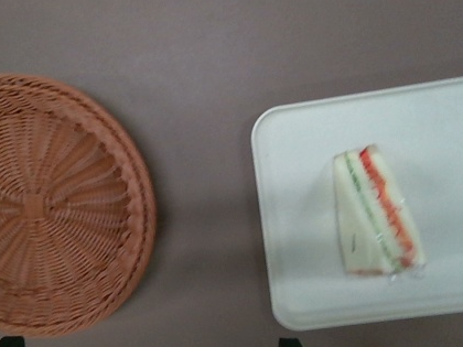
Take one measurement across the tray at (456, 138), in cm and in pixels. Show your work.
Actual span ≈ 26.6 cm
Edge pixels: (392, 89), (418, 315)
Span in pixels = √((418 - 392)² + (315 - 89)²) = 227 px
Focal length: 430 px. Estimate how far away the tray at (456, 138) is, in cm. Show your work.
Depth = focal length × actual span / span in pixels = 430 × 26.6 / 227 = 50.4 cm
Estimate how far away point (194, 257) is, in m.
0.517
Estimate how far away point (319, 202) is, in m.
0.492
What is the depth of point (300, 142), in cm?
48.0
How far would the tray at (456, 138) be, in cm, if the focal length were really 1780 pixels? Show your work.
Depth = focal length × actual span / span in pixels = 1780 × 26.6 / 227 = 208.6 cm
